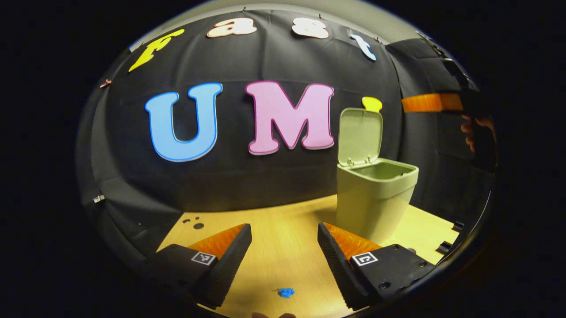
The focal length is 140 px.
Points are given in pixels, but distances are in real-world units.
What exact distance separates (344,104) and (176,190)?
877 mm

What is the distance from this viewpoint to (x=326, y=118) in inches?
21.16

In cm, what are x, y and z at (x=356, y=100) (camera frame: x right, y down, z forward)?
(34.5, -33.4, 55.1)

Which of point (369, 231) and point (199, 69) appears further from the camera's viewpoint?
point (199, 69)

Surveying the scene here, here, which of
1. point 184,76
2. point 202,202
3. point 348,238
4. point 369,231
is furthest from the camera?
point 202,202

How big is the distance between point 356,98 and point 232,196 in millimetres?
767

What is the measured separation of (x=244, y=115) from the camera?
1.510 ft

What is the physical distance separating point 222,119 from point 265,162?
0.246 m

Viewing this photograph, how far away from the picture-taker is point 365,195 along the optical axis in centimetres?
28.8

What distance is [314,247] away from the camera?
0.373 meters

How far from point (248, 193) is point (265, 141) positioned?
262mm

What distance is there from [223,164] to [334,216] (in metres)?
0.514

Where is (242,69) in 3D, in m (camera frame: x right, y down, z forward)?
(-0.150, -0.391, 0.401)

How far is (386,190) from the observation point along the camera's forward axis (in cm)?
23.4

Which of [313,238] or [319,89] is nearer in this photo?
[313,238]

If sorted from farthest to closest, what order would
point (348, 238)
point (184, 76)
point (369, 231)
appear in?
point (184, 76) → point (369, 231) → point (348, 238)

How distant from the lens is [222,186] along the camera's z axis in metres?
0.543

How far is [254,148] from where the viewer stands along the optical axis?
19.94 inches

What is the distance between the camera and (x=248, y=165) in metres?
0.530

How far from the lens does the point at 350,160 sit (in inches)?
16.60

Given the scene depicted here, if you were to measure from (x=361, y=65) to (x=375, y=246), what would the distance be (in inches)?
34.02

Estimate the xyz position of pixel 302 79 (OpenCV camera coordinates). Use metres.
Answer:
(0.074, -0.374, 0.469)

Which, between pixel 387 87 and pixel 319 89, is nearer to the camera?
pixel 319 89
